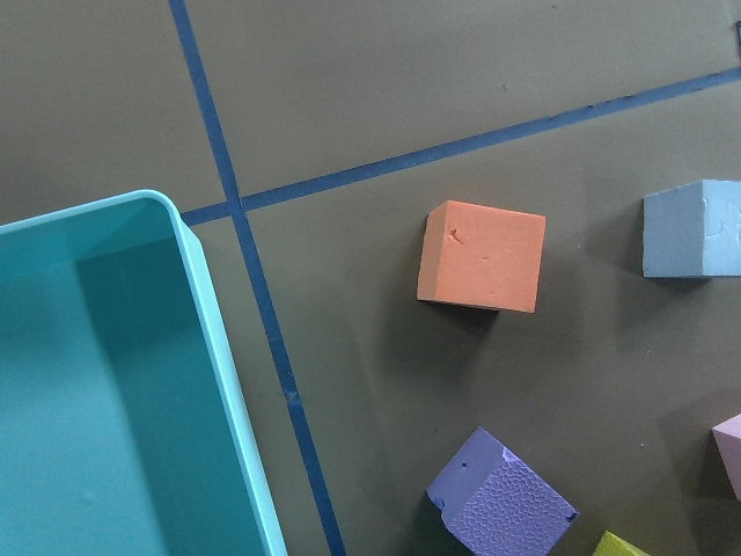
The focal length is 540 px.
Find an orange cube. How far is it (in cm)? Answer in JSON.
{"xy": [482, 251], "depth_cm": 32.5}
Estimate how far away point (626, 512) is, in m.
0.396
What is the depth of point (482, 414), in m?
0.383
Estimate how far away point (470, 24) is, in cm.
38.5
